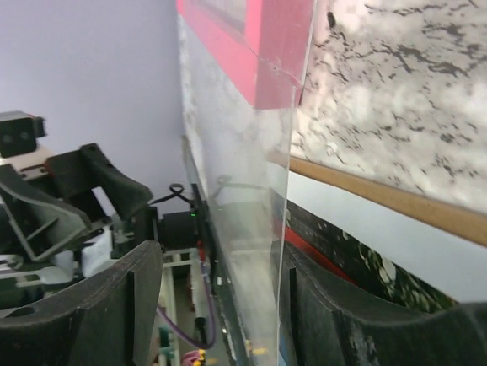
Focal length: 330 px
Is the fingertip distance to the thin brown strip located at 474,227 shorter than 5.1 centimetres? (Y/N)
N
